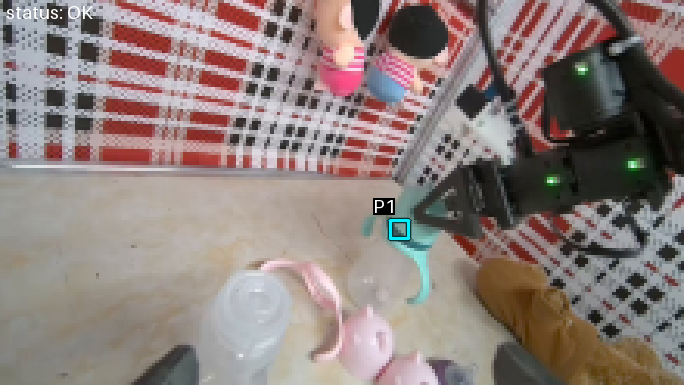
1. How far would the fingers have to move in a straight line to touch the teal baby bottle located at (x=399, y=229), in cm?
30.3
